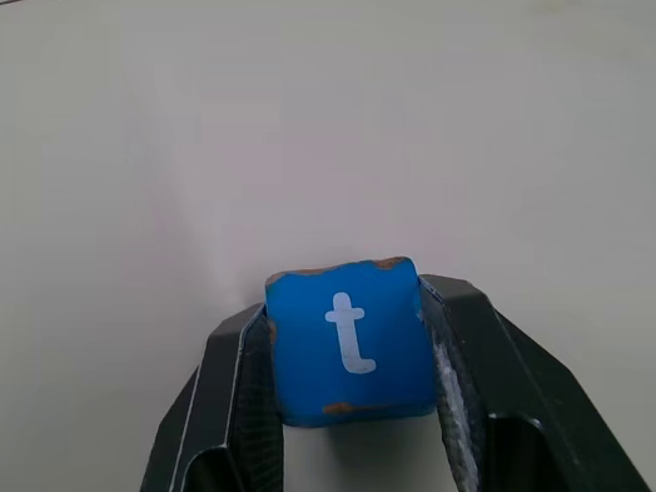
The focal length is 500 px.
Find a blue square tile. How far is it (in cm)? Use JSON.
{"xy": [352, 349], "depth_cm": 9.8}
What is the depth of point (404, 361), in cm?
9.5
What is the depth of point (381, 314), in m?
0.10
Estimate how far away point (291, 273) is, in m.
0.11
